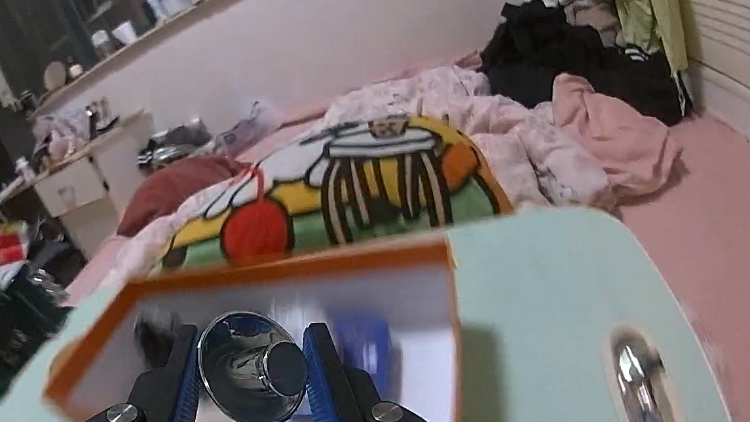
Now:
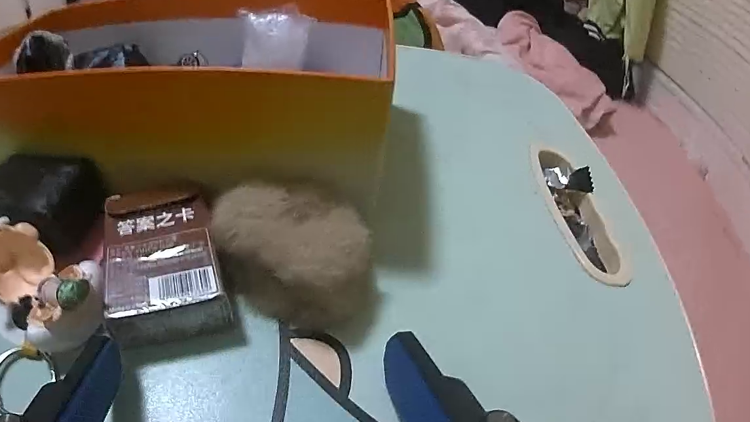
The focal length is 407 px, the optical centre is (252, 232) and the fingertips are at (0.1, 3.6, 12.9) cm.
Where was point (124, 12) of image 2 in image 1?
[207, 281]
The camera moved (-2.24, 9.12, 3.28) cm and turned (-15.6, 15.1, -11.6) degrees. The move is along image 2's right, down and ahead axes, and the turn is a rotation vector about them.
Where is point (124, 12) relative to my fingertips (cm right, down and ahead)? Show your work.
Match in image 1: (207, 281)
Lens distortion: too large to triangulate
Estimated depth ~ 22.0 cm
Right of the camera ~ -8.1 cm
Down from the camera ~ -13.8 cm
Offset = (right, down, depth) - fingertips = (-8.1, -13.8, 22.0) - (0.1, 3.6, 12.9) = (-8.2, -17.4, 9.1) cm
Between the fingers? no
